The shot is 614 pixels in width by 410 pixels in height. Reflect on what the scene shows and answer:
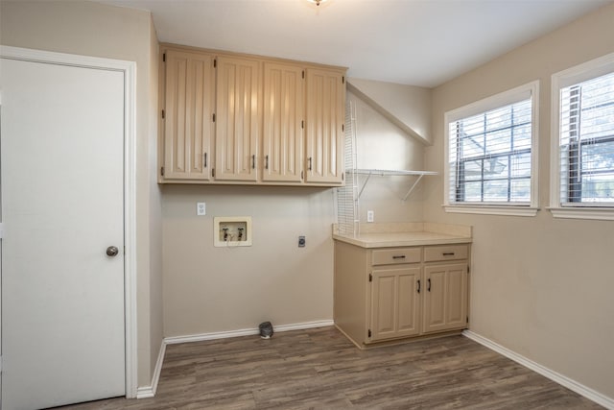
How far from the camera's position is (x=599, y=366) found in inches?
80.3

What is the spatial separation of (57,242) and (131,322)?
652 mm

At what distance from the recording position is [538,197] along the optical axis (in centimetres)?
239

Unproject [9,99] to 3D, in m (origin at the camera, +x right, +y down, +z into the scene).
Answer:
(-1.69, -0.60, 1.83)

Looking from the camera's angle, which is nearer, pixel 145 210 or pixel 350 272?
pixel 145 210

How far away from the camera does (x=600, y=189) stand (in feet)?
6.79

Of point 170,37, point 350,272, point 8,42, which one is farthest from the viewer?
point 350,272

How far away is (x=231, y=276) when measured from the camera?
2.97m

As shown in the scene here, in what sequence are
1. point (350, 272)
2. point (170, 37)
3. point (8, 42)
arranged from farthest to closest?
point (350, 272) > point (170, 37) > point (8, 42)

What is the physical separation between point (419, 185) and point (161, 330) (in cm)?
293

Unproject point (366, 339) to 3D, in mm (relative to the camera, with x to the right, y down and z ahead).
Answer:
(500, 1119, 2682)

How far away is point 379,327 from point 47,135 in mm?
2698

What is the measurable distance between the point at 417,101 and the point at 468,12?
1356mm

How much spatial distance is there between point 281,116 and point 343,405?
2.21 meters

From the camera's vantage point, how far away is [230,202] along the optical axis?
2.96 metres

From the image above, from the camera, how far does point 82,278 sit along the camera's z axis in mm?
1958

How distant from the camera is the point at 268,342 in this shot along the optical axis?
2.87 meters

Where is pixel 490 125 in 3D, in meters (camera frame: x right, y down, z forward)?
(1.63, -0.71, 2.86)

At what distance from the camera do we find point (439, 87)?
3383mm

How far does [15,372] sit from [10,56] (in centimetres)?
181

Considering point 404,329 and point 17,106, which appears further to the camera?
point 404,329

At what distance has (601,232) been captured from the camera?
2.03 metres
